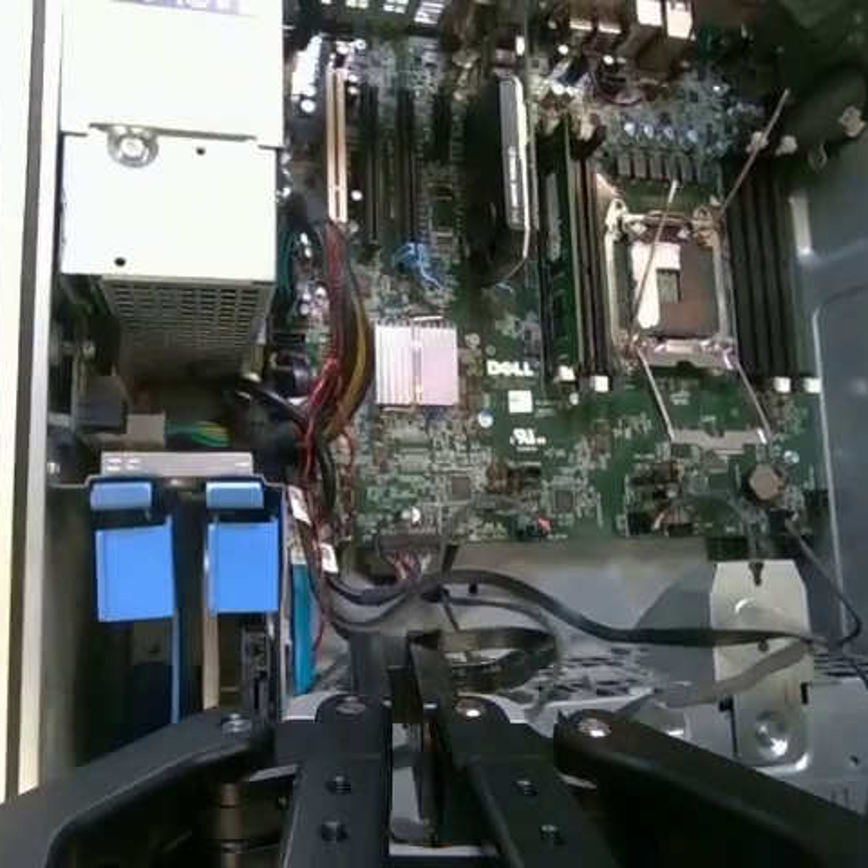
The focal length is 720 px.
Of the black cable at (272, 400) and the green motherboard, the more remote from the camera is the green motherboard.
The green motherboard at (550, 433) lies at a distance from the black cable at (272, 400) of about 6.9 in.
